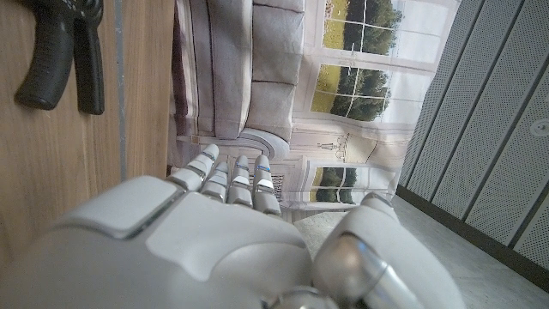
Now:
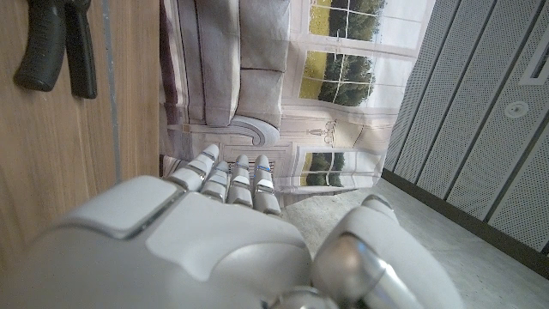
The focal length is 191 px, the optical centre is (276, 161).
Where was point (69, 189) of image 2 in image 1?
[69, 208]
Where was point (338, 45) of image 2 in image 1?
[352, 58]
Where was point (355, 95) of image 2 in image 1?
[369, 110]
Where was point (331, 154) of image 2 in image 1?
[343, 169]
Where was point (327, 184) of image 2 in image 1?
[338, 200]
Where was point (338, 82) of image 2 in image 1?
[352, 96]
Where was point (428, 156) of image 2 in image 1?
[443, 176]
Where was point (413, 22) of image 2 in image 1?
[432, 36]
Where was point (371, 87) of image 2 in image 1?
[387, 101]
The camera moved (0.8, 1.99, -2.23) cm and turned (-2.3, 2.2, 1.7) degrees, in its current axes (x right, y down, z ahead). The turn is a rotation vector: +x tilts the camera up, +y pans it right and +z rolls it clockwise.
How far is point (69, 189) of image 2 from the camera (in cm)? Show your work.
Same point in image 1: (69, 208)
Lens distortion: small
Corrected for the turn = (69, 208) rotated by (2.3, -2.2, -1.7) degrees = (56, 208)
Disparity in y = 208 − 189 = 19 px
Pixels from centre = 208 − 161 = 47 px
Depth = (focal length × move down − pixels from centre × move ahead) / disparity = (191 × 1.99 − 47 × (-2.23)) / 19 = (380.09 − (-104.81)) / 19 = 484.9 / 19 = 25.5 cm
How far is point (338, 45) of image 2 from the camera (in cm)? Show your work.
Same point in image 1: (352, 58)
Lens distortion: small, but non-square pixels can throw off triangulation
Depth by eye ≈ 61.6 cm
